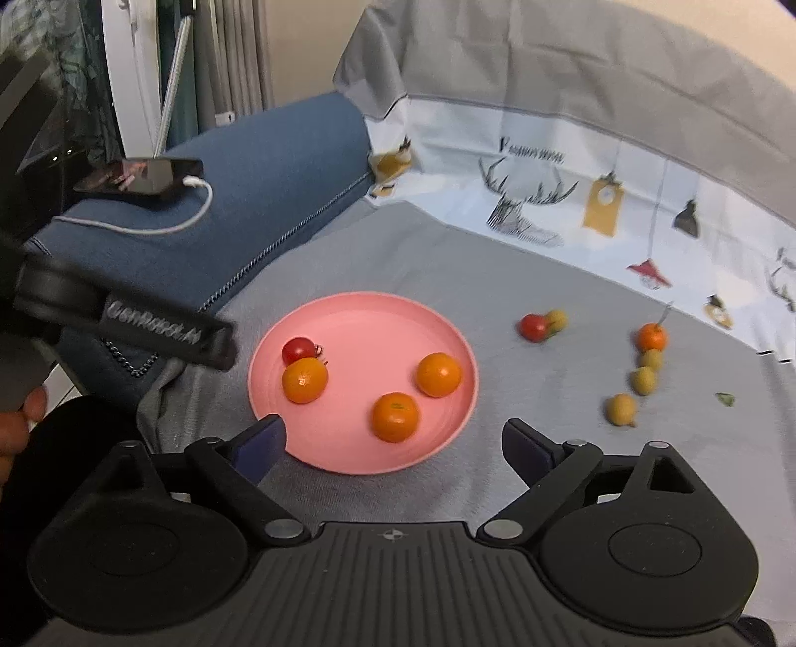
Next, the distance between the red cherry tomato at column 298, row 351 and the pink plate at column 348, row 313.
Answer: 0.077 m
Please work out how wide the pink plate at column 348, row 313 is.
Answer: 0.195 m
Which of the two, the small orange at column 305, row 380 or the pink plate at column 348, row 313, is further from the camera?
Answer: The pink plate
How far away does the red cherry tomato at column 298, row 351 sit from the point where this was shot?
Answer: 0.324 m
